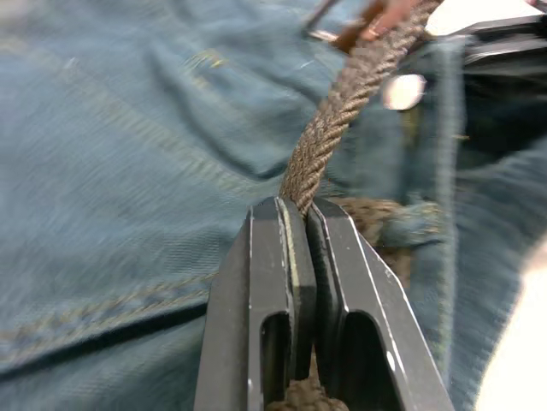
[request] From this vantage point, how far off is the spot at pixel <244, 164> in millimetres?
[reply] Roughly 177 mm from the viewpoint.
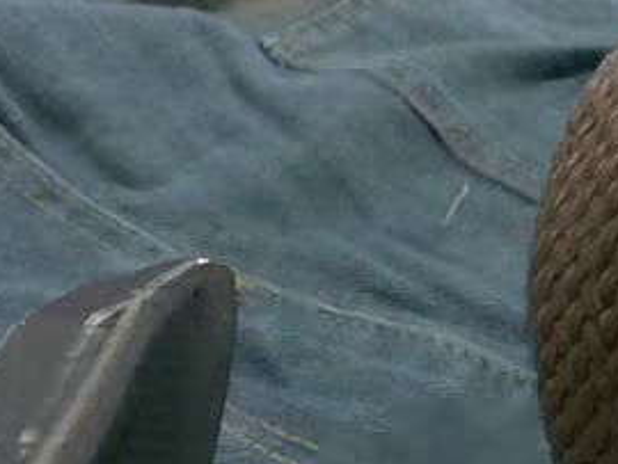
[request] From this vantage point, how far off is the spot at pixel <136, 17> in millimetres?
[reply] Roughly 309 mm from the viewpoint.
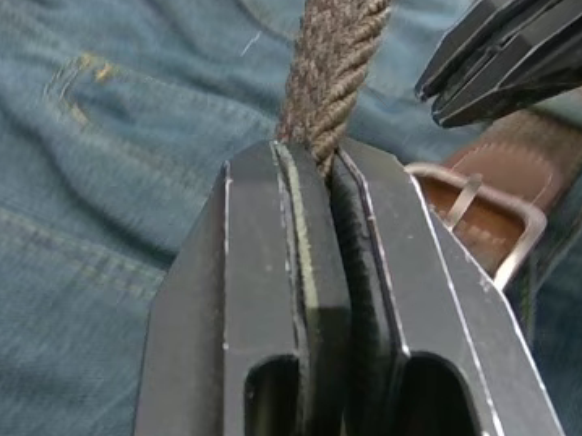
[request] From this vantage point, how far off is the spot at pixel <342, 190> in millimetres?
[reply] Roughly 75 mm from the viewpoint.
